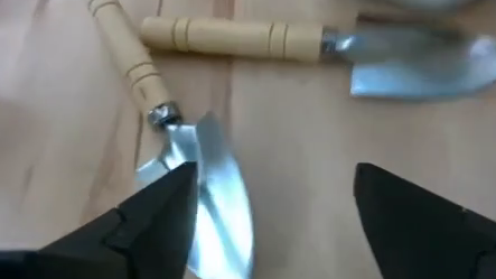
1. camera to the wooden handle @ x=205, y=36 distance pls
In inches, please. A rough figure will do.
7
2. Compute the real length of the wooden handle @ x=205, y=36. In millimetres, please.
95
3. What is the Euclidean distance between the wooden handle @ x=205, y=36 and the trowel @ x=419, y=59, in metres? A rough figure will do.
0.10
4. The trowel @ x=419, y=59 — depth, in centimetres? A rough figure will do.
17
